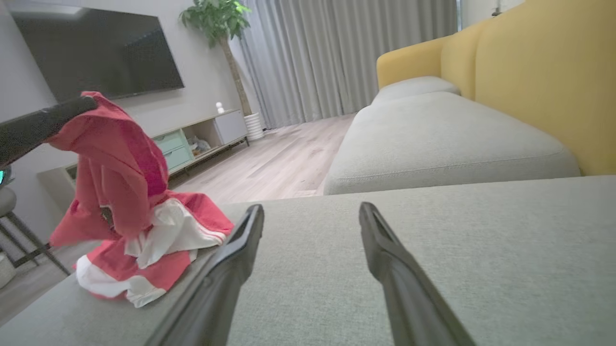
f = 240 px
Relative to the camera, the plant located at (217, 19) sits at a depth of 2.81m.
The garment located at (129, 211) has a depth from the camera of 0.28m.
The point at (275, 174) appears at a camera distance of 1.83m.
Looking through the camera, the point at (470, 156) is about 0.51m away.
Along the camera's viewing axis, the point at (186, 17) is 2.65m out.
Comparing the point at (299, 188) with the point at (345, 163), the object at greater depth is the point at (299, 188).
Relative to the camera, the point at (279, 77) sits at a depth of 3.67m.
